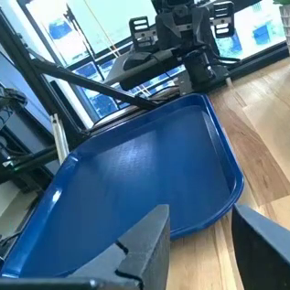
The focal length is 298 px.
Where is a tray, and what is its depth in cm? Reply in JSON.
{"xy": [143, 192], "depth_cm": 46.3}
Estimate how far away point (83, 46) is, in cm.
328.5
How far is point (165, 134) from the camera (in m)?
0.620
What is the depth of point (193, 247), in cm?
32.2
